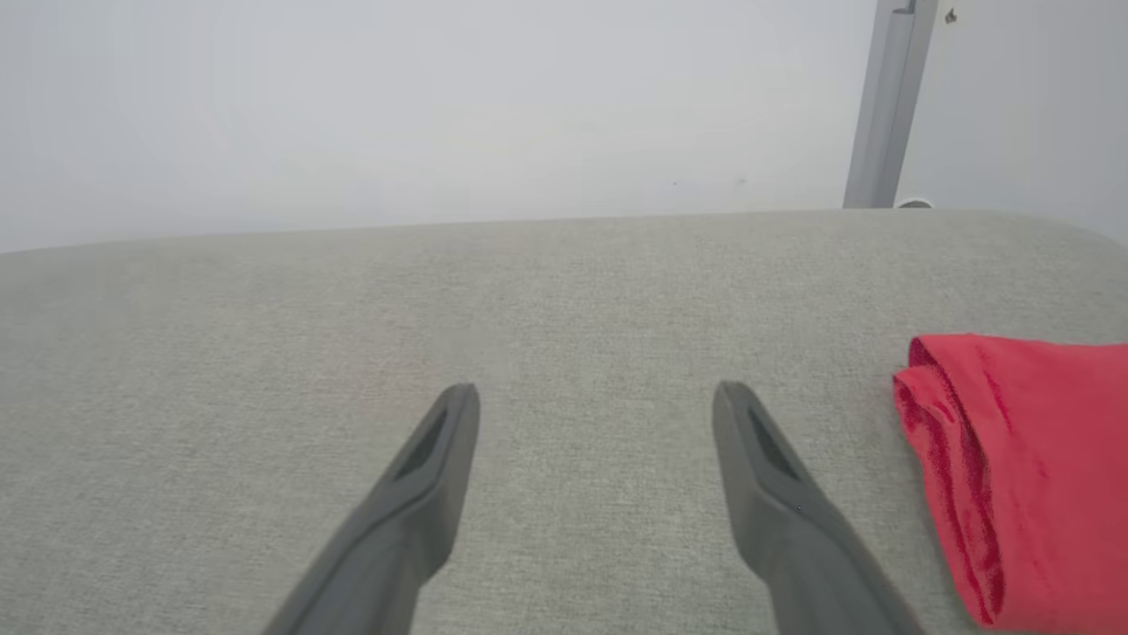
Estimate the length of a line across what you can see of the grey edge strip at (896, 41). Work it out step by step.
Actual size ≈ 5.3 cm
Opposite edges: (872, 38), (927, 47)
Size in the image = sqrt((927 - 872)^2 + (47 - 38)^2) = 56 px
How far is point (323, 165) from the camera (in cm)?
61.9
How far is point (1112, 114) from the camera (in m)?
0.540
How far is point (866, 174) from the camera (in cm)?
59.7
